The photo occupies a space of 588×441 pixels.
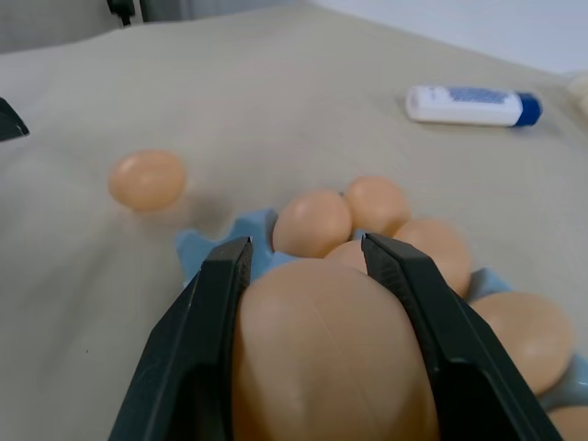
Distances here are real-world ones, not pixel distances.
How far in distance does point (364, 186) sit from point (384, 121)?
189mm

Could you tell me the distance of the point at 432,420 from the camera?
0.198ft

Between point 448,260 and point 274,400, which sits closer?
point 274,400

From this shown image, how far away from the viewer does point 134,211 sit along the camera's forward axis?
0.261 meters

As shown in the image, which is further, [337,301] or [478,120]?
[478,120]

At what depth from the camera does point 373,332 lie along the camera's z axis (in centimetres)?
6.5

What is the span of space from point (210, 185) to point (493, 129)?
0.988ft

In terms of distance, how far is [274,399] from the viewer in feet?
0.200

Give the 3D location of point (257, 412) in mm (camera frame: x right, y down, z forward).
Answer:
(-5, 33, 61)

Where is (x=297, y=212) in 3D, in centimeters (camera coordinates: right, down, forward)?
(0.5, -0.4, 20.8)

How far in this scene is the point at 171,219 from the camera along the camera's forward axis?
256mm

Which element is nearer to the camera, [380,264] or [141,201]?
[380,264]

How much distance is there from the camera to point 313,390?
60 mm

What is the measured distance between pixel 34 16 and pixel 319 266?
103.4cm

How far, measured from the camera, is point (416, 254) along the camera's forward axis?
0.264 ft

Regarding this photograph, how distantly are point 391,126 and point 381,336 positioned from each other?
0.342 metres

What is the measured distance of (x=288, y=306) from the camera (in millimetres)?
69
